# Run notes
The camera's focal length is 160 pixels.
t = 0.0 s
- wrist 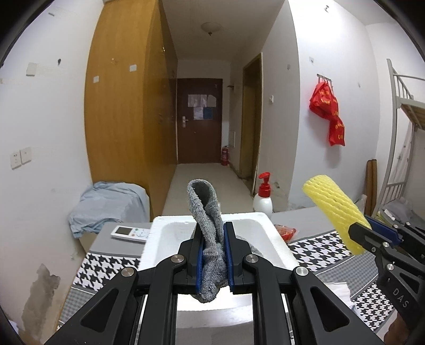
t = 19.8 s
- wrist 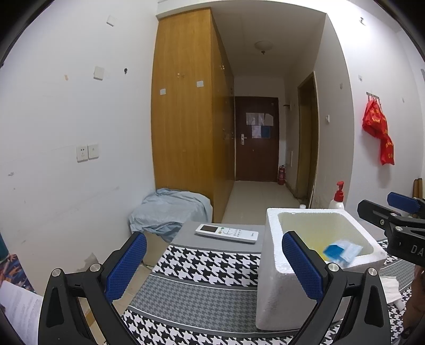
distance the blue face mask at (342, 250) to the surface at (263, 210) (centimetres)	225.2
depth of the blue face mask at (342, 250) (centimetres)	14.9
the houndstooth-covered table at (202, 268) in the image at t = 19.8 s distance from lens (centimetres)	35.6
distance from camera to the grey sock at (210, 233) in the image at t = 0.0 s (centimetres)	9.3
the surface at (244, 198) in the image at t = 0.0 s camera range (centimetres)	226.4
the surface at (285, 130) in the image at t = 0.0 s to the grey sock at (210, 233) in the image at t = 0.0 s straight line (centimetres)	157.1
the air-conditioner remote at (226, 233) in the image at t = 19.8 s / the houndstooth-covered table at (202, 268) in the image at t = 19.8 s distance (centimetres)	14.3
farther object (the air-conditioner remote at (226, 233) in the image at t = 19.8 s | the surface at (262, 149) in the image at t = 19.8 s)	surface at (262, 149) in the image at t = 19.8 s
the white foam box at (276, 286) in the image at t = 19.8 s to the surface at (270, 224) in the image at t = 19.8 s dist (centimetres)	10.9
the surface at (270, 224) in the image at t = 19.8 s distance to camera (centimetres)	24.1
